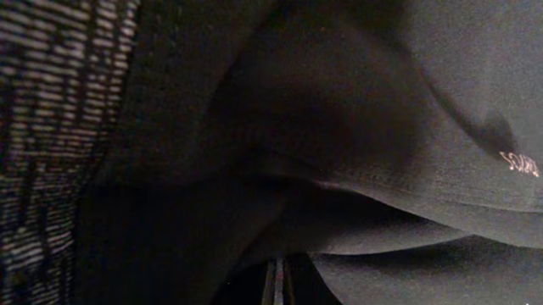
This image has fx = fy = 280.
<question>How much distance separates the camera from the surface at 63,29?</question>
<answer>Roughly 47 millimetres.</answer>
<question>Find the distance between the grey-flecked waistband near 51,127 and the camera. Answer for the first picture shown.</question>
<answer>Roughly 52 millimetres.</answer>
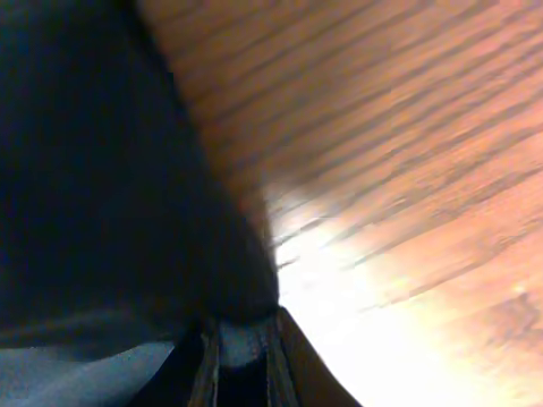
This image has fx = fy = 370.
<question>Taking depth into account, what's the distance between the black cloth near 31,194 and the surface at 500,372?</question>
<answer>Roughly 142 millimetres.</answer>
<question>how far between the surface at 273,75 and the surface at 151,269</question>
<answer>Roughly 54 millimetres.</answer>
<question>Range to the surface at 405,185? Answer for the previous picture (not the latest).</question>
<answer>Roughly 104 millimetres.</answer>
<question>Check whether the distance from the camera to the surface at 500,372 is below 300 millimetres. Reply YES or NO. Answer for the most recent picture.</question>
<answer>YES.</answer>
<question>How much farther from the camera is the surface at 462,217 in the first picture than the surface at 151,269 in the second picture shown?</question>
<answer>31 millimetres.</answer>
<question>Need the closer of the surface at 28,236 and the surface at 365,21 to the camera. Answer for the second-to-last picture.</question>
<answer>The surface at 28,236.</answer>
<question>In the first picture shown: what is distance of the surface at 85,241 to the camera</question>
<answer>Roughly 65 millimetres.</answer>
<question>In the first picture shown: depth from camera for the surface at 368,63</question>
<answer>Roughly 87 millimetres.</answer>
